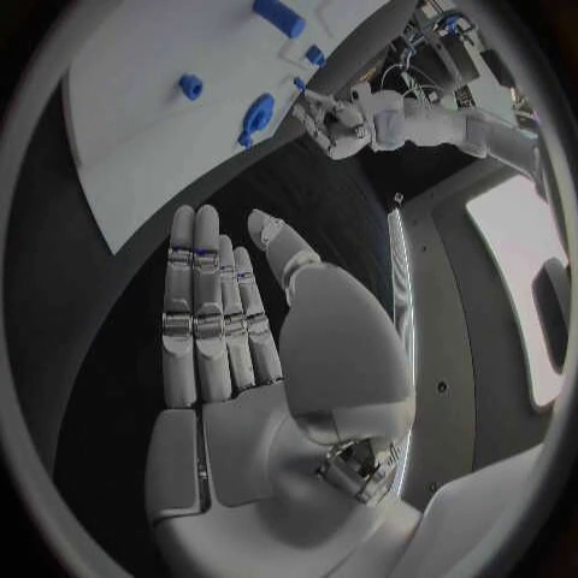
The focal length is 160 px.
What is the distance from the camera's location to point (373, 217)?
1986 millimetres

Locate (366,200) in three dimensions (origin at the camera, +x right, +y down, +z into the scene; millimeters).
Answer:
(1154, -975, 1956)

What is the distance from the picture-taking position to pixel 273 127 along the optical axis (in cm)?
30.3

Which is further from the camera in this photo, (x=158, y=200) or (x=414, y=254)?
(x=414, y=254)

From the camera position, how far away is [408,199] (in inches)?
87.65

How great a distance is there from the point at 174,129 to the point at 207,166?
4.63 inches

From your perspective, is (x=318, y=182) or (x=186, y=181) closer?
(x=186, y=181)

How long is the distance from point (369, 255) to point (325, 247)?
2.529 ft

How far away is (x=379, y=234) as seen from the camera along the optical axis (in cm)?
200.6

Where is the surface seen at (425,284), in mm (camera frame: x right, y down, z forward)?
(1610, -24, 1413)

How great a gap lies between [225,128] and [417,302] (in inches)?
80.31

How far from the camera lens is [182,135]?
0.371 feet

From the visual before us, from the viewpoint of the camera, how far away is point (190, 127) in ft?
0.375

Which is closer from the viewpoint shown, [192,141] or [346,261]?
[192,141]

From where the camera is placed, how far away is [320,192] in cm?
122.3

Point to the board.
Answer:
(145,108)

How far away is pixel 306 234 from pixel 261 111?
0.816 metres

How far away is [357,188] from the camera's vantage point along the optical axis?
1.816 meters
